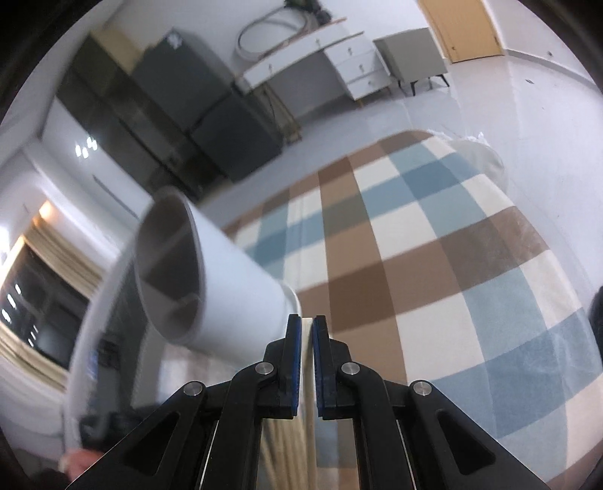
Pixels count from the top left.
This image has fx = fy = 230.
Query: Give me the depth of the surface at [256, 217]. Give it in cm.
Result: 43.2 cm from the camera.
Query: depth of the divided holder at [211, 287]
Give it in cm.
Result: Its depth is about 15.1 cm.
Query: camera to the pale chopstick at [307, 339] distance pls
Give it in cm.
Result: Roughly 11.3 cm from the viewpoint.
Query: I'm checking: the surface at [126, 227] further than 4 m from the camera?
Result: No
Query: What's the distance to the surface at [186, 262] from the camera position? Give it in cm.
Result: About 18.0 cm from the camera.
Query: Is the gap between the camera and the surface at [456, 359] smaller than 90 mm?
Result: No
